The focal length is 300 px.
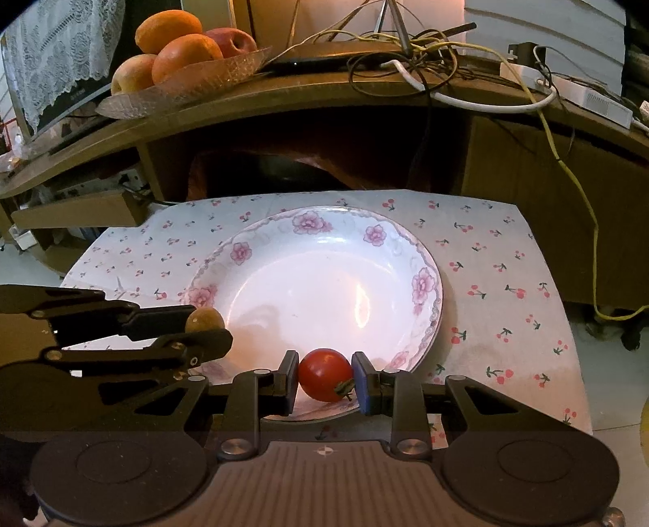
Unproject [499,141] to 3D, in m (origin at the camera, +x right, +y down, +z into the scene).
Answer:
(0.176, -0.148, 0.245)

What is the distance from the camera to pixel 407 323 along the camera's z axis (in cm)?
19.0

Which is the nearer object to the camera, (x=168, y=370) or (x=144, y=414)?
(x=144, y=414)

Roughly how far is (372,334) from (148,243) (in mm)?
295

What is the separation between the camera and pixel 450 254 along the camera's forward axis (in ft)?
0.803

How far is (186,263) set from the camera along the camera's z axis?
286 millimetres

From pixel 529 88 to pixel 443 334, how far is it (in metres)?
0.376

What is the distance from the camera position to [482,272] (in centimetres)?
22.6

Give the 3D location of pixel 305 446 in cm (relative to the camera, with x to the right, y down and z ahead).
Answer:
(-0.4, 3.4, 5.7)

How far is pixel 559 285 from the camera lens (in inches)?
13.56

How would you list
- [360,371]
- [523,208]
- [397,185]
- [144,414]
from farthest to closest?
[397,185], [523,208], [360,371], [144,414]

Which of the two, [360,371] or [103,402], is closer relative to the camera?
[103,402]

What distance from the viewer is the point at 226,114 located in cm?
26.3

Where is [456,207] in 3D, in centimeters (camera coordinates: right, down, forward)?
(13.5, -8.2, 28.6)

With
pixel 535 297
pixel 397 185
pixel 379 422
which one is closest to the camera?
pixel 379 422

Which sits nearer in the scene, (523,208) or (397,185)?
(523,208)

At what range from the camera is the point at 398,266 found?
0.724 ft

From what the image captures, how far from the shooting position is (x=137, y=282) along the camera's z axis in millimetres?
278

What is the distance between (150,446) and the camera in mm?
49

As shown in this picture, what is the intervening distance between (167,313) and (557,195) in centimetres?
38.9

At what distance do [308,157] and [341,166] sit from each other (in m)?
0.042

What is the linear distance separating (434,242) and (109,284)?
35.1 cm

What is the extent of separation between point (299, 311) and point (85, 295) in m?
0.150
